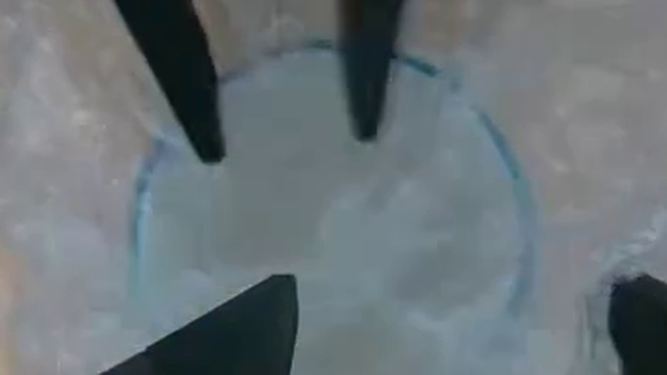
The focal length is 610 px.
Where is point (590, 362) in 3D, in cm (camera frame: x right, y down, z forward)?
(9.5, 6.5, 21.7)

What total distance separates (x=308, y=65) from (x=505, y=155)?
0.081 meters

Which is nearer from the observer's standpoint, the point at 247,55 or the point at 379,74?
the point at 379,74

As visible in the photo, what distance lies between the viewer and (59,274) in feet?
0.739

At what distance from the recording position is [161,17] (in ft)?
0.342

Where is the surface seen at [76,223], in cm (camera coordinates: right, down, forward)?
(-9.1, 1.3, 22.7)

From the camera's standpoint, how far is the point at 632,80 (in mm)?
228

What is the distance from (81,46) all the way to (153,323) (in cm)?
10.4

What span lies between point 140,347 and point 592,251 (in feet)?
0.551

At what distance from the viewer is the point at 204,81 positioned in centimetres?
10.9

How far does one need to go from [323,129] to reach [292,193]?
26mm

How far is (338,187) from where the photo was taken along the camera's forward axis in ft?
0.740

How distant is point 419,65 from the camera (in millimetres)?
229

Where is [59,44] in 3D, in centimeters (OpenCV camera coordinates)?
(-10.0, -5.2, 23.4)

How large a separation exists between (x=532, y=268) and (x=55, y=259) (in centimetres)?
17.2

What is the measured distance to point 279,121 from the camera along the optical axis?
0.229 m

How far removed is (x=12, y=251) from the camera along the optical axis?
0.227m

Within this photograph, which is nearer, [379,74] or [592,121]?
[379,74]

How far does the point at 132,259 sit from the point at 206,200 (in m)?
0.033

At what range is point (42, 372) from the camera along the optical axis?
221 millimetres
